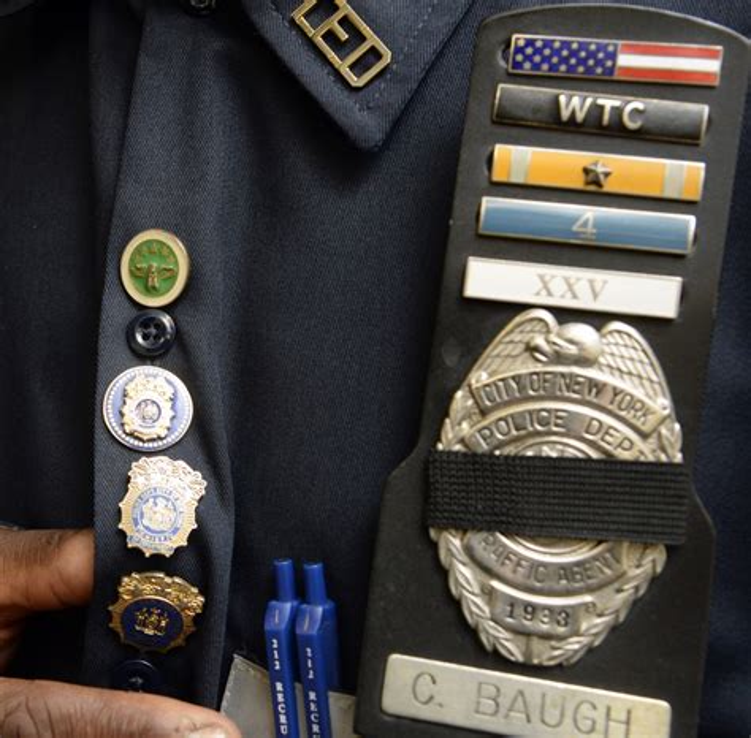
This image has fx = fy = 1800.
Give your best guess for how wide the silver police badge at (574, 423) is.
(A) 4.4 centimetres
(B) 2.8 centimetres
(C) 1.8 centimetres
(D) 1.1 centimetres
(A)
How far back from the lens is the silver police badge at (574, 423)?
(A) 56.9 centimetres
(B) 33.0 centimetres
(B)
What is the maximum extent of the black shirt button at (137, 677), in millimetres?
10 millimetres.
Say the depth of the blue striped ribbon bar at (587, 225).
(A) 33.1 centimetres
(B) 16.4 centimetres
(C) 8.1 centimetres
(A)
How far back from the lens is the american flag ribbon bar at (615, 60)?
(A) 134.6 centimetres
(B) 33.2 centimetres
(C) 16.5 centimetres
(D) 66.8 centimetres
(B)
